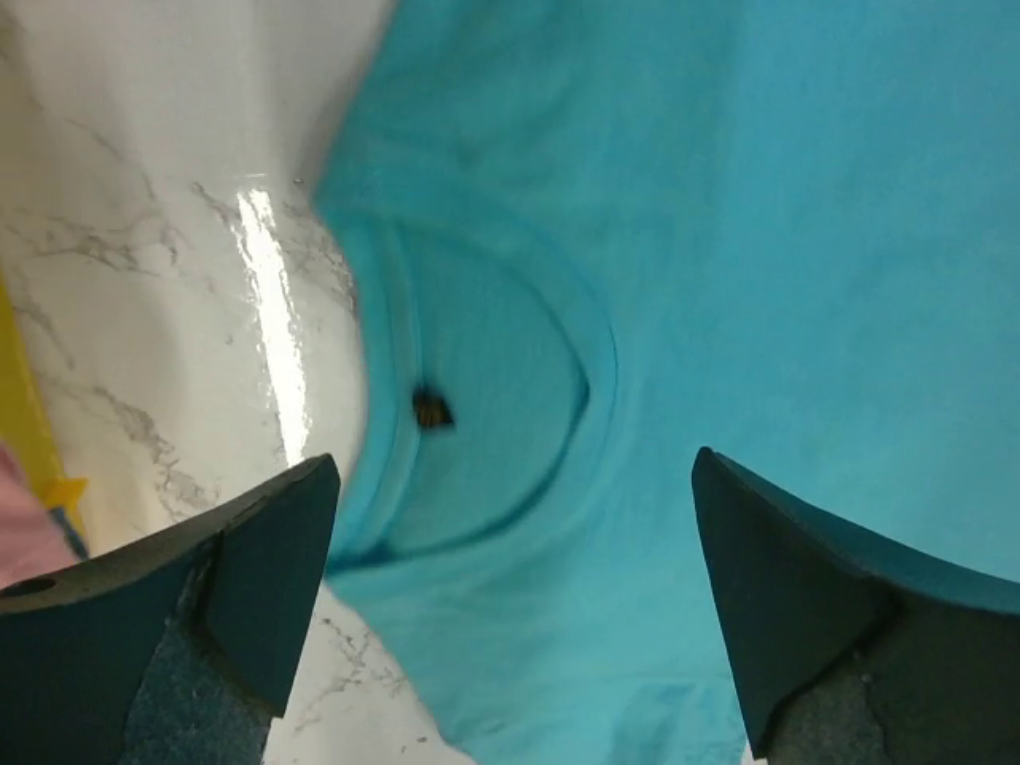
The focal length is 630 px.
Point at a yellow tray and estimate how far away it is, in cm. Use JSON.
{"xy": [13, 400], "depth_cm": 20.1}
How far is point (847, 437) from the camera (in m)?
0.305
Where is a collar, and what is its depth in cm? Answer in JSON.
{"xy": [550, 384], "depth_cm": 25.4}
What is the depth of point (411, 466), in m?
0.256
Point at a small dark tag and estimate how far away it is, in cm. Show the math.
Pixel: (427, 408)
Edge pixels: (424, 386), (437, 427)
Size in the image = √((437 − 424)² + (427 − 386)²) = 43 px
Real size ≈ 1.7 cm
Depth = focal length × real size / size in the image = 630 × 1.7 / 43 = 24.9 cm
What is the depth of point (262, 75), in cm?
18.5
